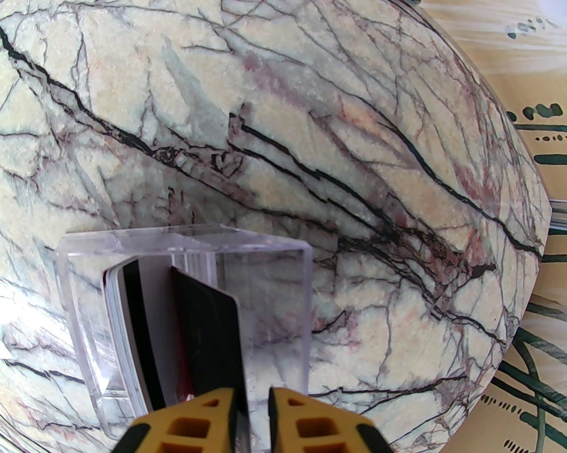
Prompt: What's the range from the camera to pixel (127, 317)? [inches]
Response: 3.3 inches.

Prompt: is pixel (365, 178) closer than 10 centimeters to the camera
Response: No.

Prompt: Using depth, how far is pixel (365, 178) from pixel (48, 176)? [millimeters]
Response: 188 millimeters.

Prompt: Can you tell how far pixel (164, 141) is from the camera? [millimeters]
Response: 148 millimeters.

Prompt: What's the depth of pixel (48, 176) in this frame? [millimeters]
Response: 135 millimeters.

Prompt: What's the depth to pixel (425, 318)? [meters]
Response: 0.198 meters.

